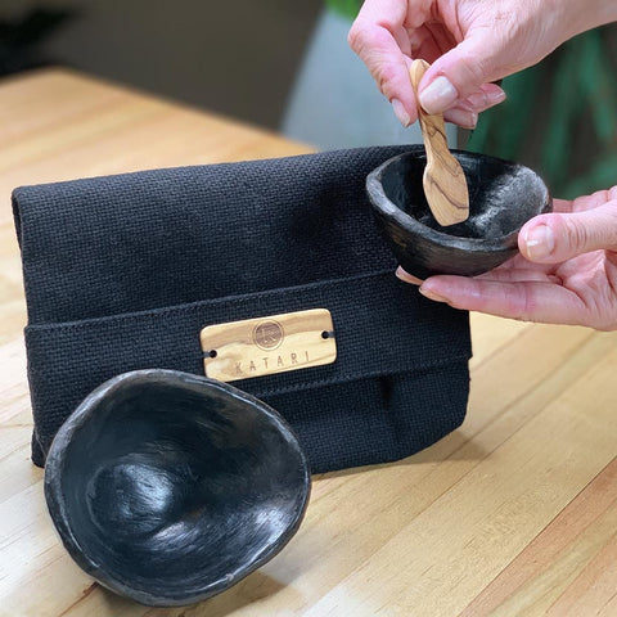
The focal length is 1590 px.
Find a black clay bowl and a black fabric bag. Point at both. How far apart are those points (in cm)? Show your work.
Black clay bowl: pixel (174, 486), depth ≈ 68.9 cm
Black fabric bag: pixel (237, 270), depth ≈ 73.4 cm
Gap across the image ≈ 9.8 cm
Depth gap = 73.4 − 68.9 = 4.5 cm
Straight-line distance = √(gap across the image² + depth gap²) = √(9.8² + 4.5²) = 10.8 cm
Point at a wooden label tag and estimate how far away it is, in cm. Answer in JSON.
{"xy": [269, 345], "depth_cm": 73.2}
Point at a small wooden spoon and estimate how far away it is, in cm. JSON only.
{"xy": [440, 163], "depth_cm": 71.7}
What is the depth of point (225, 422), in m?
0.677
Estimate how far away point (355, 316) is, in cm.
74.7
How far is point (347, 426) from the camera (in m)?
0.755
